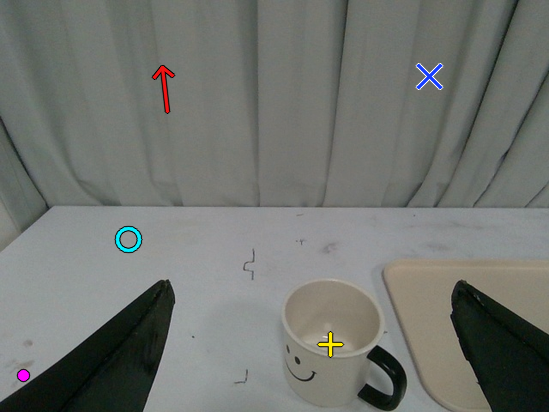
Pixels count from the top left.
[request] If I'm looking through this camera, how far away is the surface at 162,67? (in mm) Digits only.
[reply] 477
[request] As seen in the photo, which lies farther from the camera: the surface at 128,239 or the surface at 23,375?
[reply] surface at 128,239
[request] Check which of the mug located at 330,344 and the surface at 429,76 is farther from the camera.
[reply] surface at 429,76
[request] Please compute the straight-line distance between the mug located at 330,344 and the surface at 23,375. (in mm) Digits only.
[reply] 321
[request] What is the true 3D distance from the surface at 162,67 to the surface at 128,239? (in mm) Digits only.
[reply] 273
